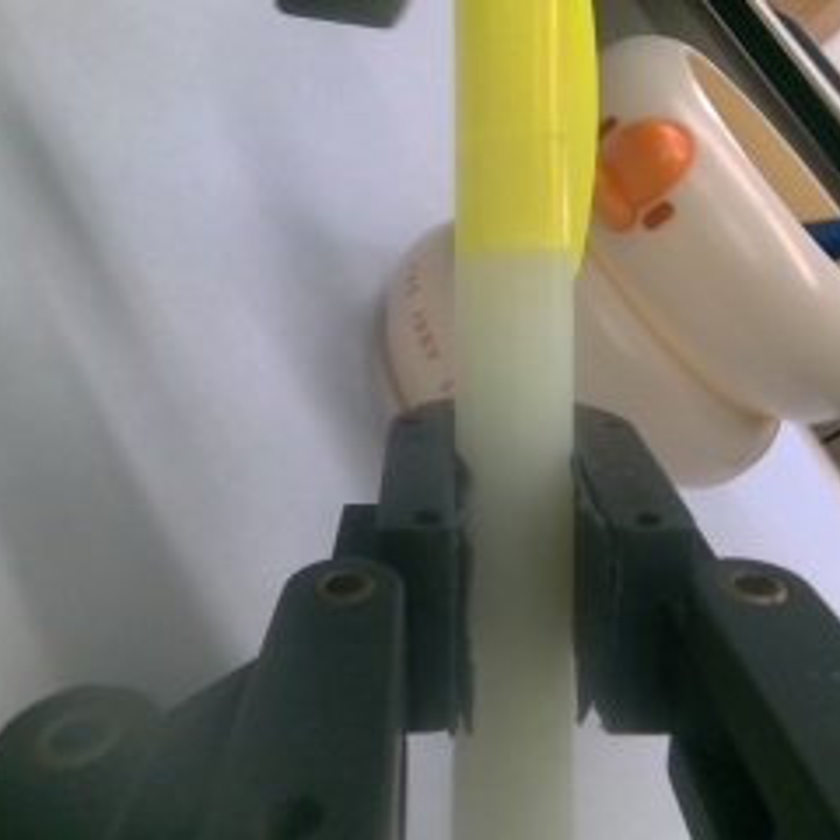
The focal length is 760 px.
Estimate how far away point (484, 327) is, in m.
0.09
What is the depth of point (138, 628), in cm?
12.4
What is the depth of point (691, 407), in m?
0.17
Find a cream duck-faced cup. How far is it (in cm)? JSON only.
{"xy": [729, 330], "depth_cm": 14.8}
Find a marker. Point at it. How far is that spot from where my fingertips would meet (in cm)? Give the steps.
Where the fingertips would meet: at (500, 463), depth ≈ 11.2 cm
Marker: at (516, 435), depth ≈ 8.5 cm
Ahead = object depth − fingertip depth = 8.5 − 11.2 = -2.7 cm
Right of the fingertips ≈ 0.0 cm
Down from the fingertips ≈ -0.5 cm
Straight-line distance = √(ahead² + right² + down²) = √((-2.7)² + 0.0² + (-0.5)²) = 2.7 cm
